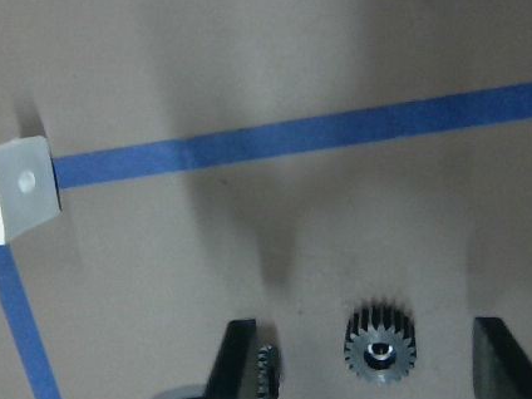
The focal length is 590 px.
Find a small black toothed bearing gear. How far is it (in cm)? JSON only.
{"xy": [380, 334], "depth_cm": 18.1}
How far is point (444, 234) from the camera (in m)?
0.178
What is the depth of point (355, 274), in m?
0.184
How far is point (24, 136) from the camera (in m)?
0.180
